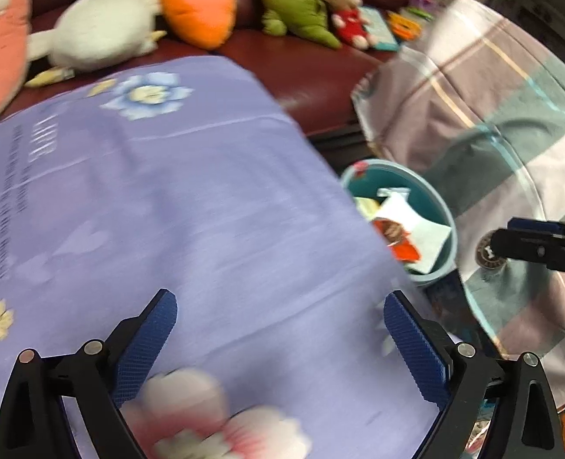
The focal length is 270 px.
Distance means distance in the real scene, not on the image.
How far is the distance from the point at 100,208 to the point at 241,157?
0.167 metres

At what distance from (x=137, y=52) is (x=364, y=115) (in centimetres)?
58.1

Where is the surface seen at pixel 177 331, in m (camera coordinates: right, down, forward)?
(-0.082, 0.080, 0.186)

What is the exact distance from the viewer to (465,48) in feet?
1.251

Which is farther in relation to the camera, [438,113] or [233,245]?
[438,113]

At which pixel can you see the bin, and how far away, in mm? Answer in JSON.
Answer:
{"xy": [389, 166], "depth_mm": 458}

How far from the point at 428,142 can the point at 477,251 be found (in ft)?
0.779

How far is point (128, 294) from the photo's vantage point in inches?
7.50

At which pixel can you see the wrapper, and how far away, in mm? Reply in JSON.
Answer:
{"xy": [401, 239], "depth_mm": 350}

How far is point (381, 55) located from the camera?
94.0 cm

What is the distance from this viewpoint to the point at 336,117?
0.620 metres

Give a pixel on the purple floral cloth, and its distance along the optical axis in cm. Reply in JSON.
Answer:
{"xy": [156, 221], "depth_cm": 23.1}

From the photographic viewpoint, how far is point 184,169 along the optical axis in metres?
0.269

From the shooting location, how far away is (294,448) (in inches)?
6.06

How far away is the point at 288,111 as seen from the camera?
551mm

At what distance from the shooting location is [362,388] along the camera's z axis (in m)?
0.191

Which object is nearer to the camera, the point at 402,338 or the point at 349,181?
the point at 402,338

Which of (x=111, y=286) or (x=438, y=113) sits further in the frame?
(x=438, y=113)

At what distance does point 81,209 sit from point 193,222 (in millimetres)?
125

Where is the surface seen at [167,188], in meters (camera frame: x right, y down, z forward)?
(-0.117, -0.041, 0.251)
